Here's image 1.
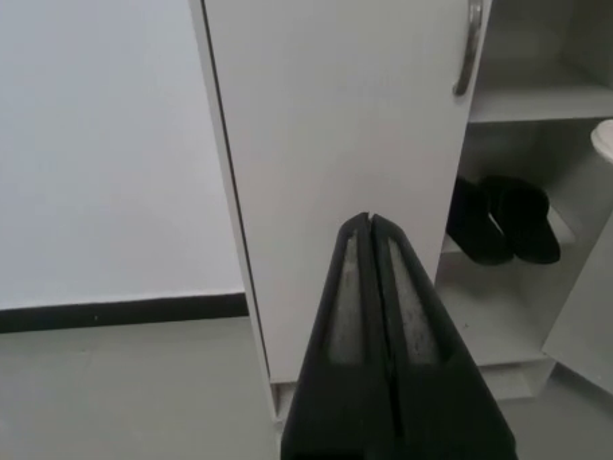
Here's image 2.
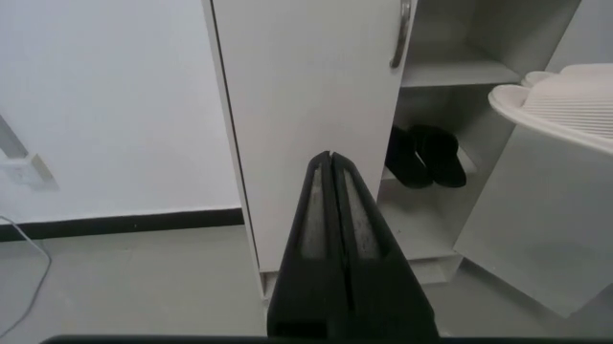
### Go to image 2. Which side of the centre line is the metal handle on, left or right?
Right

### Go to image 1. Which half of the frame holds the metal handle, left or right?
Right

